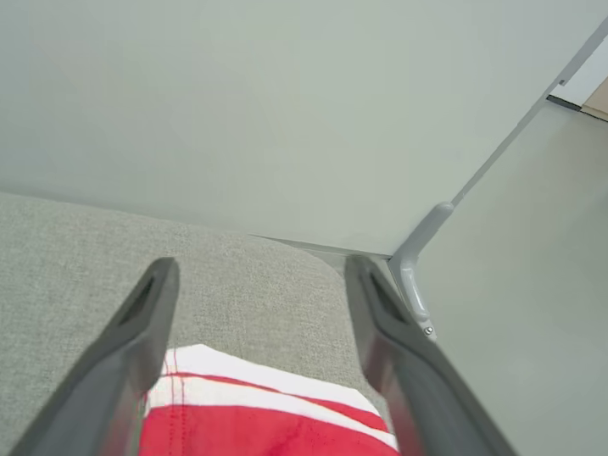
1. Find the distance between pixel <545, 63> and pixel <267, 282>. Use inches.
24.2
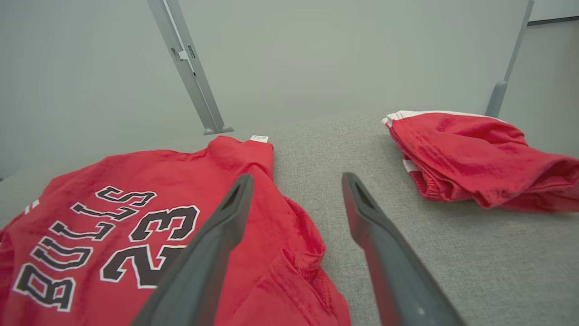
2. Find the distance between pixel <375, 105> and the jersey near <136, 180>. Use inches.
27.5
